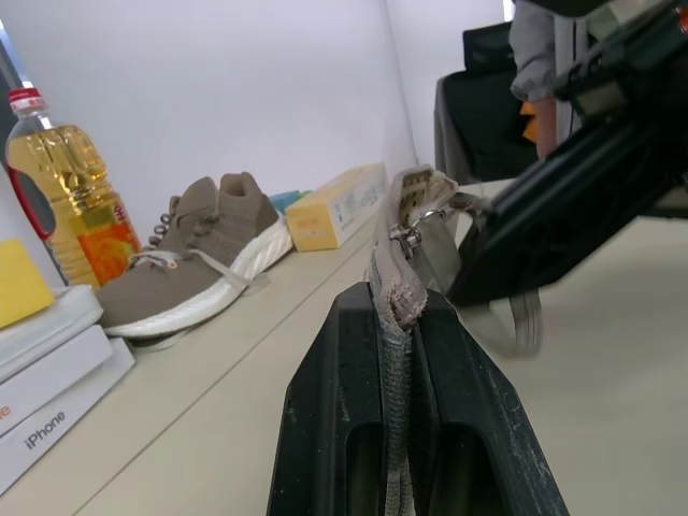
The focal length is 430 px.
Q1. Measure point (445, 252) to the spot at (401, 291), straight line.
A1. approximately 3.6 centimeters

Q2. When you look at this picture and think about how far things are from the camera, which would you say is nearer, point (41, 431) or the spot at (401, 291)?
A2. the spot at (401, 291)

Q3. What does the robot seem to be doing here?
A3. Gripping a greyish fabric item

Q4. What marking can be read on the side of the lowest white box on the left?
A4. It has the word "iPhone" printed on it in dark letters.

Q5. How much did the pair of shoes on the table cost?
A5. Can't tell from the photo.

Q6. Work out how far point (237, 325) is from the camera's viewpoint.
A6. approximately 38.0 centimeters

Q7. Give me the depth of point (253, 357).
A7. approximately 31.7 centimeters

